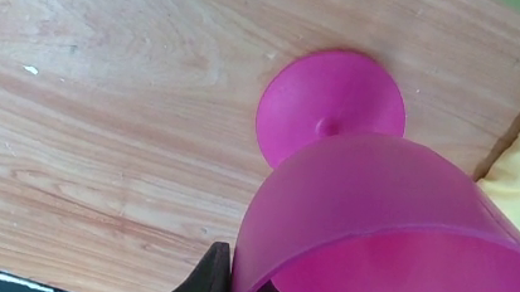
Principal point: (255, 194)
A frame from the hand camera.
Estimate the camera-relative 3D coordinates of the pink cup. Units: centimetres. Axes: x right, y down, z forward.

(2.0, 0.3, 10.2)

